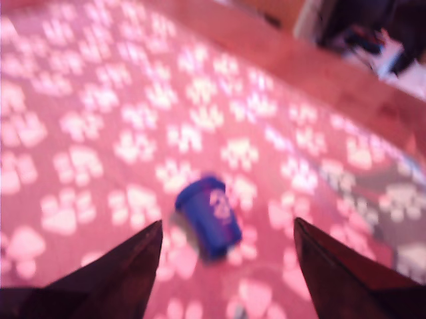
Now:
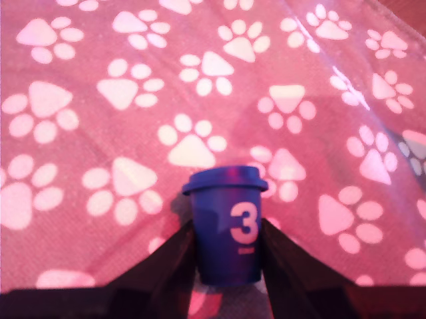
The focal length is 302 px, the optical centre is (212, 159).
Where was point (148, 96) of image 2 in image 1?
[147, 155]
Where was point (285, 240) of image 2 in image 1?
on the gripper
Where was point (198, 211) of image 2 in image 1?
[183, 210]
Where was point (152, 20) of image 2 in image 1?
[146, 118]
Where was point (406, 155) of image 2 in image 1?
[320, 181]
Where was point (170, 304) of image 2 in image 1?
on the gripper
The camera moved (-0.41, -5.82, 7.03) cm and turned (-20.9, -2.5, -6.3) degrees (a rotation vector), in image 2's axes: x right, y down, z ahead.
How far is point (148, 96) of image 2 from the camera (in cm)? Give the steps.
In image 1: (147, 155)
Lens distortion: small
Corrected for the turn = (147, 155) rotated by (20.9, 2.5, 6.3) degrees = (163, 33)
Parallax in y = 33 - 96 = -63 px
Pixels from centre = 33 - 159 = -126 px
Depth = (focal length × move down - pixels from centre × move ahead) / parallax = (302 × (-5.82) - (-126) × 7.03) / (-63) = (-1757.64 - (-885.78)) / (-63) = -871.86 / (-63) = 13.8 cm
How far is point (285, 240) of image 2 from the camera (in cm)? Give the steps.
In image 1: it moves with the camera, so can't triangulate
Depth by eye ≈ 10.6 cm
